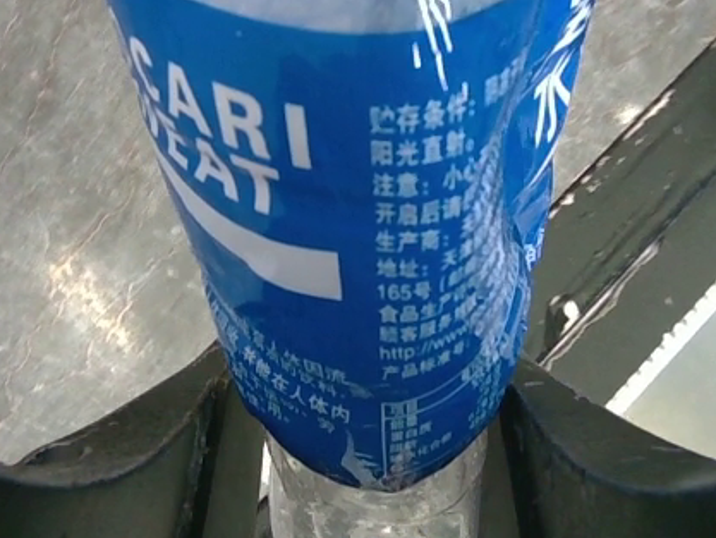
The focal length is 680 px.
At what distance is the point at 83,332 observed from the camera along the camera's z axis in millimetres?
330

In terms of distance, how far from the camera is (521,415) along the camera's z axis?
0.096 m

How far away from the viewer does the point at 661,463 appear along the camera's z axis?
0.238ft

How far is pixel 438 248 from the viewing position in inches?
2.42

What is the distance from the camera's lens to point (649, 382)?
0.415 m

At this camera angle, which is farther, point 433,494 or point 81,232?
point 81,232

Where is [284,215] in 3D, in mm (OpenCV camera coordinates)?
(-7, -5, 60)

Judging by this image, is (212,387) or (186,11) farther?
(212,387)

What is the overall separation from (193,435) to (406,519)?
1.55 inches

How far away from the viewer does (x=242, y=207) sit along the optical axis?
0.061 m

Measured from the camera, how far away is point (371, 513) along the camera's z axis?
0.102 metres

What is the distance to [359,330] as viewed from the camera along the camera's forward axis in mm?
68

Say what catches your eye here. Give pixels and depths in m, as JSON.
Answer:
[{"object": "blue label", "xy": [366, 152], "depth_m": 0.054}]

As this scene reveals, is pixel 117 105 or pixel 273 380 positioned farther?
pixel 117 105

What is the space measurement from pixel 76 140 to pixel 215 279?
277 mm

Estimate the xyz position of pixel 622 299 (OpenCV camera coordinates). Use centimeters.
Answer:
(15.9, 1.8, 40.2)

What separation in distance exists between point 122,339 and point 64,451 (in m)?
0.271
